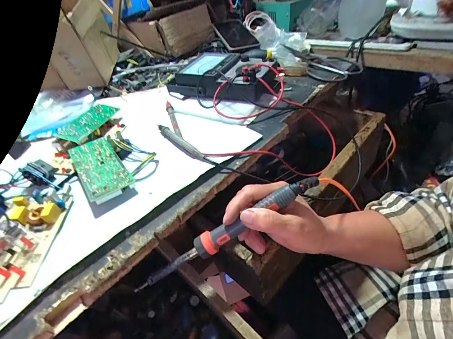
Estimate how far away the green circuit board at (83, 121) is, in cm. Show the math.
Endpoints: (63, 140), (113, 106)
Actual size ≈ 10.3 cm
Apparent size = sqrt((113 - 63)^2 + (140 - 106)^2) = 60 px
Focal length ≈ 260 px
Depth = focal length * actual size / apparent size = 260 * 10.3 / 60 = 44.6 cm
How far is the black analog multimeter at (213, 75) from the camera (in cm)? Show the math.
Endpoints: (176, 72), (274, 80)
Actual size ≈ 18.4 cm
Apparent size = sqrt((274 - 176)^2 + (80 - 72)^2) = 98 px
Depth = focal length * actual size / apparent size = 260 * 18.4 / 98 = 48.8 cm
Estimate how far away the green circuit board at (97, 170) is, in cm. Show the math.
Endpoints: (90, 141), (115, 197)
Actual size ≈ 8.3 cm
Apparent size = sqrt((115 - 90)^2 + (197 - 141)^2) = 61 px
Depth = focal length * actual size / apparent size = 260 * 8.3 / 61 = 35.4 cm
